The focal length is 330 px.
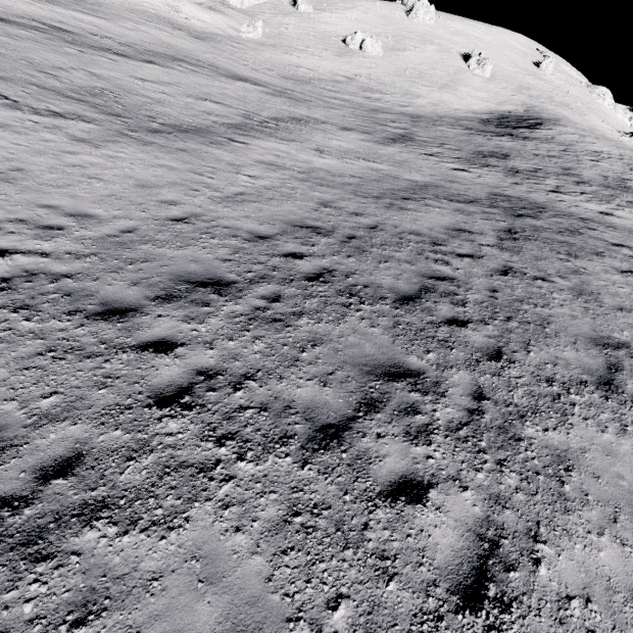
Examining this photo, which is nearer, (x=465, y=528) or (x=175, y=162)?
(x=465, y=528)

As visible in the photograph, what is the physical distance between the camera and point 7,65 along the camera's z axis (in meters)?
14.3

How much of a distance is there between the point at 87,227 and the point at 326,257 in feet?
18.4

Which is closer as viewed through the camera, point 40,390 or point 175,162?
point 40,390

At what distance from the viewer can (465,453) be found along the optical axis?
455cm

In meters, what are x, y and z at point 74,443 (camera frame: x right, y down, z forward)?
(-2.79, 1.46, 3.80)

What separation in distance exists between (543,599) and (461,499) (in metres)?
1.08

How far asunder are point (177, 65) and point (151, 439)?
3113 cm

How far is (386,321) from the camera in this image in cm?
668

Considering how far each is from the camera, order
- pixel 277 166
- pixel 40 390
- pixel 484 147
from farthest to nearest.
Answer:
pixel 484 147 > pixel 277 166 > pixel 40 390

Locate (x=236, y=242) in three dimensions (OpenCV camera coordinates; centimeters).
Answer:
(-202, -187, 824)

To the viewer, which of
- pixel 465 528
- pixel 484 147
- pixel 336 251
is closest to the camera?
pixel 465 528

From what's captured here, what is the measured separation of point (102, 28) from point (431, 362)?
134 ft

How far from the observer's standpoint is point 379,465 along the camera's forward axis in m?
4.21

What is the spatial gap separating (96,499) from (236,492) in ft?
4.59

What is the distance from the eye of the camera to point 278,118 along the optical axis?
20981mm

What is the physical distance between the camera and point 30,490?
3.37m

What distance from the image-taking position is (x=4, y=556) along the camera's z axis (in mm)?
2941

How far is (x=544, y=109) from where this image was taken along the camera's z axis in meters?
58.2

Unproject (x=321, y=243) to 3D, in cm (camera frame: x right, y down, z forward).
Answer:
(13, -203, 902)

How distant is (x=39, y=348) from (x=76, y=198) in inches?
214

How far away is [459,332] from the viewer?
6.80 meters

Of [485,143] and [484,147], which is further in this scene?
[485,143]
